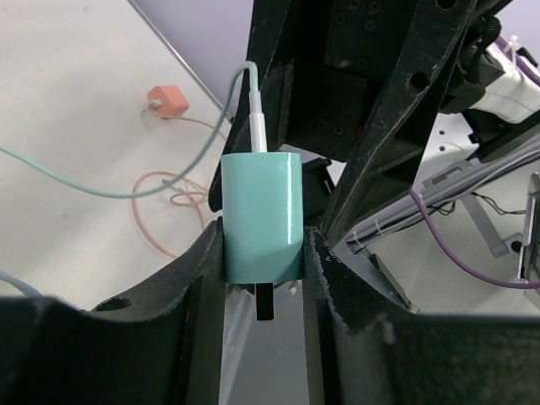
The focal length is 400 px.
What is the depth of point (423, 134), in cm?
18.6
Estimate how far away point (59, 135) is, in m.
0.398
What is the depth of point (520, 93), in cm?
40.7
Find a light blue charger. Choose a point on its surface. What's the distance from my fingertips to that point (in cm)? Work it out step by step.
Where the fingertips would meet: pixel (269, 232), depth ≈ 14.9 cm
Light blue charger: pixel (261, 182), depth ≈ 12.8 cm
Forward = object depth - fingertip depth = 12.8 - 14.9 = -2.1 cm
Right of the fingertips ≈ -0.2 cm
Down from the fingertips ≈ -1.9 cm
Total distance = √(forward² + right² + down²) = √((-2.1)² + (-0.2)² + (-1.9)²) = 2.8 cm
